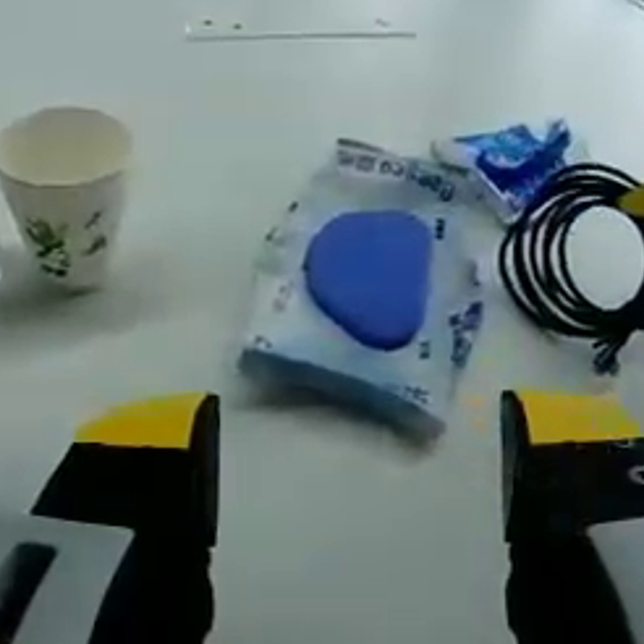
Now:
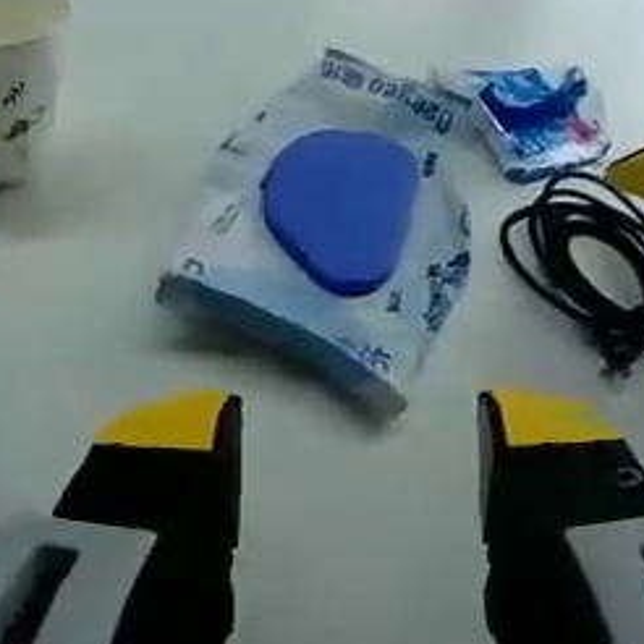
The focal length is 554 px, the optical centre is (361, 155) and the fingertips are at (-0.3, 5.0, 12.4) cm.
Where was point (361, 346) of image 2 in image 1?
[403, 387]
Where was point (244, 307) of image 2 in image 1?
[307, 368]
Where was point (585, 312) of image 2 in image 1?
[584, 327]
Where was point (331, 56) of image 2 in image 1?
[343, 145]
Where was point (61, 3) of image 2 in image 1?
[123, 136]
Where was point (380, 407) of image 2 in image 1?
[423, 433]
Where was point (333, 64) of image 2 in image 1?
[347, 152]
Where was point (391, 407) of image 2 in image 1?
[432, 431]
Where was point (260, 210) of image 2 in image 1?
[306, 288]
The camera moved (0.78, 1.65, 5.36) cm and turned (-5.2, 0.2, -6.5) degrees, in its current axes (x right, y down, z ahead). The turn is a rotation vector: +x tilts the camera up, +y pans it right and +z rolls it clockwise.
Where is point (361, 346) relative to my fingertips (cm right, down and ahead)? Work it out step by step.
Match in image 1: (403, 387)
Lens distortion: large, but it mostly cancels out here
Corrected for the turn = (403, 387) rotated by (5.2, -0.2, 6.5) degrees = (377, 333)
Parallax in x = 377 − 361 = 16 px
Pixels from centre = 377 − 361 = 16 px
Depth = (focal length × move right − pixels from centre × move ahead) / parallax = (554 × 0.78 − 16 × 5.36) / 16 = (432.12 − 85.76) / 16 = 346.36 / 16 = 21.6 cm
Right of the camera ≈ 0.0 cm
Down from the camera ≈ 7.8 cm
From the fingertips = (right, down, depth) − fingertips = (0.0, 7.8, 21.6) − (-0.3, 5.0, 12.4) = (0.3, 2.8, 9.2) cm
Between the fingers? no
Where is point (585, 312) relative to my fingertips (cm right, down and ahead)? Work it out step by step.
Match in image 1: (584, 327)
Lens distortion: too large to triangulate
Depth by eye ≈ 26.4 cm
Right of the camera ≈ 11.7 cm
Down from the camera ≈ 8.2 cm
From the fingertips = (right, down, depth) − fingertips = (11.7, 8.2, 26.4) − (-0.3, 5.0, 12.4) = (12.0, 3.2, 14.0) cm
Between the fingers? no
